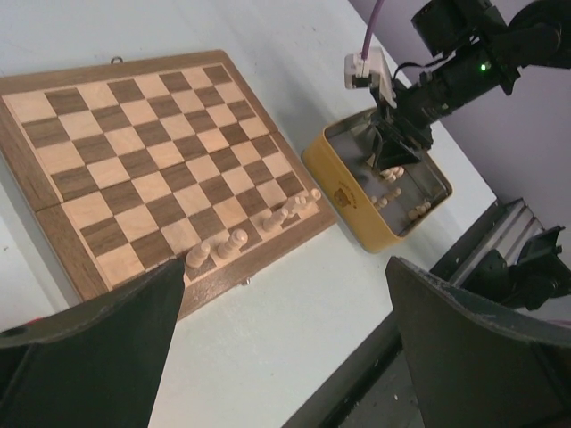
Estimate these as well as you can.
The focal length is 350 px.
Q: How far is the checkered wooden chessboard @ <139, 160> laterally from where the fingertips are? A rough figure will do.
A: Left by 0.15 meters.
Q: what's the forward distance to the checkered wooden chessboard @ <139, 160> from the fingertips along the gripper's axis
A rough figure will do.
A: 0.19 meters.
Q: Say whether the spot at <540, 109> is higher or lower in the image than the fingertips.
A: Higher.
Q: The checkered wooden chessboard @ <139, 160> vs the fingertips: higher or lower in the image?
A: Higher.
